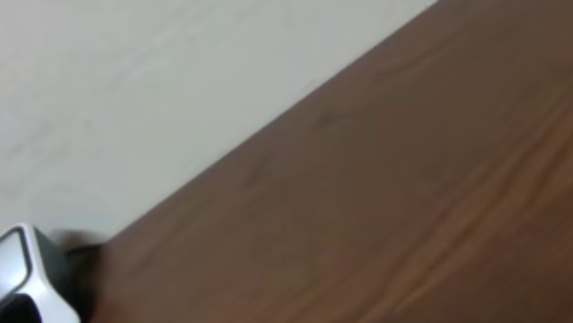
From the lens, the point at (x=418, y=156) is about 0.42 m away.
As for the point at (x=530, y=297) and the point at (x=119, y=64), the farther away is the point at (x=119, y=64).
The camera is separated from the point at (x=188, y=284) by 0.48 m.
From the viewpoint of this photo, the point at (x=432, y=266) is 0.33 m away.
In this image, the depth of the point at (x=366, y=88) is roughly 0.55 m.
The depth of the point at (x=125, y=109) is 0.60 m.
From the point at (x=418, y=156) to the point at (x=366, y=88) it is 0.15 m.
